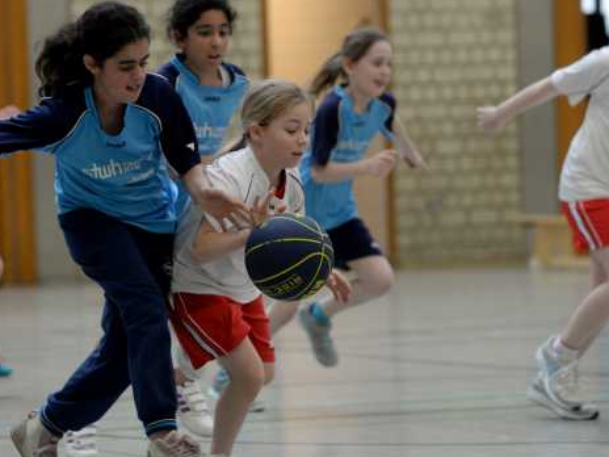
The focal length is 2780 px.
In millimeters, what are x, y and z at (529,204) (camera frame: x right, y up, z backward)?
(2164, 233, -26800)

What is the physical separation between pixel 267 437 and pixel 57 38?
2.37m

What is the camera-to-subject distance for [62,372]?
1330 centimetres

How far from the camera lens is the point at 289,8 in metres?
28.0

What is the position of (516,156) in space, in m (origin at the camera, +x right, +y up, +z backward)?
(2.04, 0.69, -26.87)

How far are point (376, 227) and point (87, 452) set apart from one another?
18.1m

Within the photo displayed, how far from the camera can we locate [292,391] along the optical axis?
1191 cm

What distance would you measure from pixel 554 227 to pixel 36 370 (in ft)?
39.3

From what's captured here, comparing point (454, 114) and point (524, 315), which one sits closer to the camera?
point (524, 315)

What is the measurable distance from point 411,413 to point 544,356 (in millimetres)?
555

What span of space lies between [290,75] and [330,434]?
60.1ft

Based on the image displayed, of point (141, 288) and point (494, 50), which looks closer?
point (141, 288)

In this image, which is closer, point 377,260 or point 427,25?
point 377,260

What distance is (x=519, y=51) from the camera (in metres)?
26.6

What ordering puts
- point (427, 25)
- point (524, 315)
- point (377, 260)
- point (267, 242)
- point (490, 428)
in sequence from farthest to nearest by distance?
point (427, 25) > point (524, 315) > point (377, 260) > point (490, 428) > point (267, 242)

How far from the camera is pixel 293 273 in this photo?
751cm

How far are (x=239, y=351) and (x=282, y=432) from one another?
2119 mm

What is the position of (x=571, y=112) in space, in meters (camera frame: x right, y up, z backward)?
(2.53, 1.10, -26.39)

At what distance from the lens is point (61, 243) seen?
24603 mm

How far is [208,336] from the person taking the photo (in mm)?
7748

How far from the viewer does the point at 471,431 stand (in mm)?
9656

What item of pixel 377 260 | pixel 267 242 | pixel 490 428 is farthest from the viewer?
pixel 377 260

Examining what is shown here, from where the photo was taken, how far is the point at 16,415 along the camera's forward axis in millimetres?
10865
